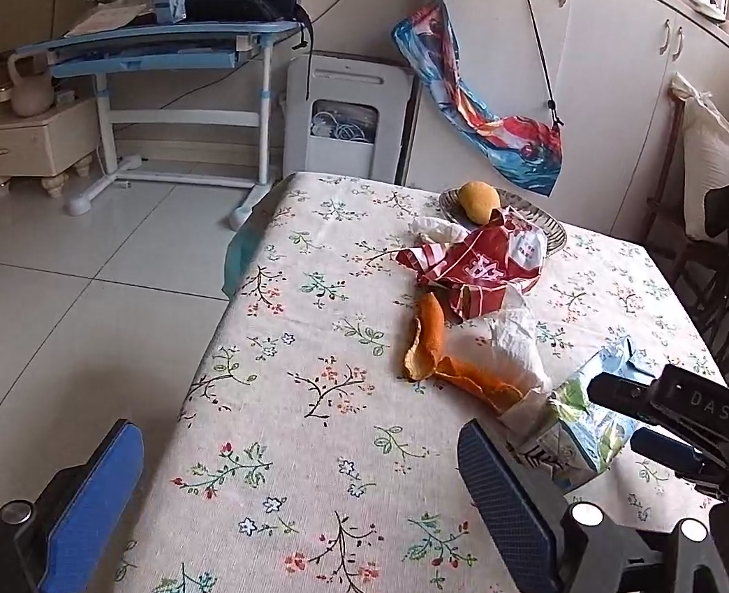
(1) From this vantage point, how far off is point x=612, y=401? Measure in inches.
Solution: 7.9 in.
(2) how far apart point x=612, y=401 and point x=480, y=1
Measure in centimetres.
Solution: Roughly 116.6 cm.
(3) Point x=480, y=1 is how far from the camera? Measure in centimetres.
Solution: That's 95.6 cm.
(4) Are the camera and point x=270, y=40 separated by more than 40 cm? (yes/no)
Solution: yes
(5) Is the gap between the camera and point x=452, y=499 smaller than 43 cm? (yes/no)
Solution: yes
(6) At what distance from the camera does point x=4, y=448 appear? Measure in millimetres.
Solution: It's roughly 537 mm from the lens.
